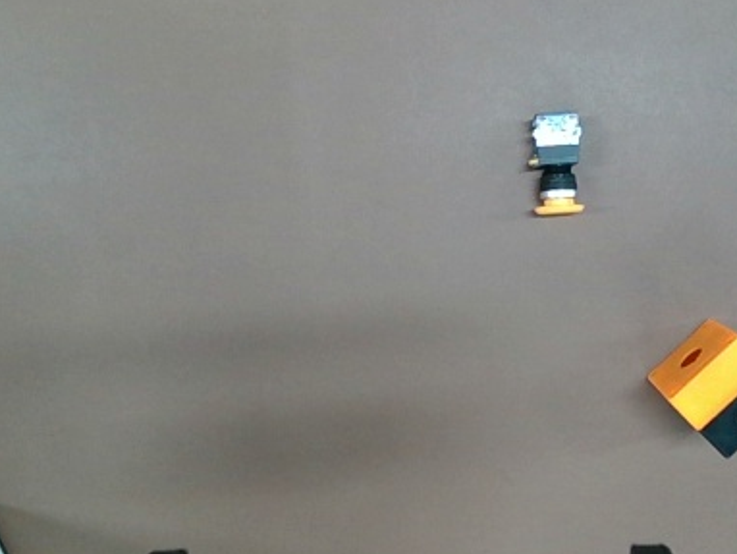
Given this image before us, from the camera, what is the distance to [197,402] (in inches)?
25.79

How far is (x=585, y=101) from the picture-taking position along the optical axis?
580mm

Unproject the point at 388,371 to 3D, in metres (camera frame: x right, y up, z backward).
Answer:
(0.018, -0.079, -0.629)

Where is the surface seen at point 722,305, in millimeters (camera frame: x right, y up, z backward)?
(290, -24, -582)

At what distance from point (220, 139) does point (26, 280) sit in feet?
0.676

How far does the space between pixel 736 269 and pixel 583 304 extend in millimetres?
127

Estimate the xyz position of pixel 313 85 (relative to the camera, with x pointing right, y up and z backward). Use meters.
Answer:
(-0.043, 0.153, -0.610)

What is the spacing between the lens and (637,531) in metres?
0.616

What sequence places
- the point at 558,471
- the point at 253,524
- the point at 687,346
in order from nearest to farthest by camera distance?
the point at 687,346 → the point at 558,471 → the point at 253,524

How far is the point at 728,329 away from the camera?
53.9 centimetres

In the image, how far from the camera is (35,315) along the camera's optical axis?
66.5 cm

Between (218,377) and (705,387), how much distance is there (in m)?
0.393

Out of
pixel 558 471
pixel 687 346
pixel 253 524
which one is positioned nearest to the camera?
pixel 687 346

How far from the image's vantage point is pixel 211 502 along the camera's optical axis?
2.180 ft

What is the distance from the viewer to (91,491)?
678mm

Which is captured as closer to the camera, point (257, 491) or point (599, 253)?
point (599, 253)

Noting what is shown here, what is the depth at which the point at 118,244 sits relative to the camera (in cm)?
64.8

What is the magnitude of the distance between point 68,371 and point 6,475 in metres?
0.112

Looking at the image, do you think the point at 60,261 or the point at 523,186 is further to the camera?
the point at 60,261

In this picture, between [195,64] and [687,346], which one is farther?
[195,64]

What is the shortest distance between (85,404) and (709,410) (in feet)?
1.678

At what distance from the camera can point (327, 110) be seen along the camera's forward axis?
0.611 meters

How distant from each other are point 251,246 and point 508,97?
241 millimetres
